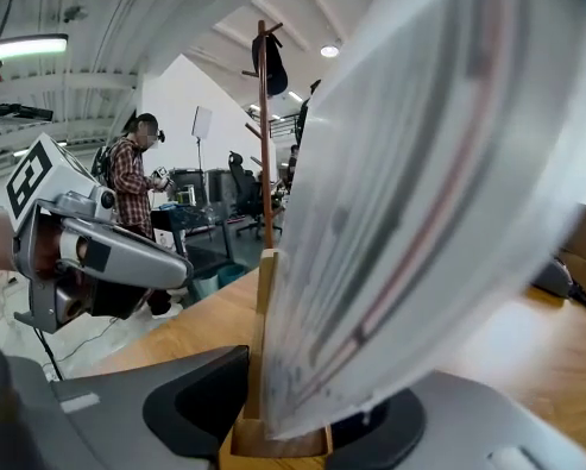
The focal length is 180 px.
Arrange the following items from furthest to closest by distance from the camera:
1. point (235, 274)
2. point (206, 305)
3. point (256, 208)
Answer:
1. point (256, 208)
2. point (235, 274)
3. point (206, 305)

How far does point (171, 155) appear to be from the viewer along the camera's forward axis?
2.242 metres

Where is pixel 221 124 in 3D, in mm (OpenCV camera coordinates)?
(-1403, -2278, 3251)

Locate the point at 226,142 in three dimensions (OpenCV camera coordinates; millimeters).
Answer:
(-1349, -1957, 3438)

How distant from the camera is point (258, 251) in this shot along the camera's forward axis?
1971 millimetres

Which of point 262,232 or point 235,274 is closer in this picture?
point 235,274

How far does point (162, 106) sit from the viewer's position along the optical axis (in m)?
1.912

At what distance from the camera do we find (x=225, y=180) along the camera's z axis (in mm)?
3191

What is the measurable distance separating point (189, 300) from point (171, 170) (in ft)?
6.355

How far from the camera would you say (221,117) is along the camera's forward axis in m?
3.217

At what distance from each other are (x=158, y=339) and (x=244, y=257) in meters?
1.653

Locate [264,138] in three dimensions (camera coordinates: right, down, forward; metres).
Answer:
(-0.111, -0.395, 0.694)

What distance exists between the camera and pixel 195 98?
8.188 feet

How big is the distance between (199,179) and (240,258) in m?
1.584

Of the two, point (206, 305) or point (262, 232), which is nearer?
point (206, 305)

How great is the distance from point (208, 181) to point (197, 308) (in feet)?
10.409

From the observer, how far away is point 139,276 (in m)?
0.095

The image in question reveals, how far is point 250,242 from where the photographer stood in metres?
2.251

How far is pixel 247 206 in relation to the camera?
2438 millimetres

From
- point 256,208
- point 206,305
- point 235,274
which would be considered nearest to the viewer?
point 206,305

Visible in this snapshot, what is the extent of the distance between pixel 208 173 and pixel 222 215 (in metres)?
1.978

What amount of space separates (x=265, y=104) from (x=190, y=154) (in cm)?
260.2
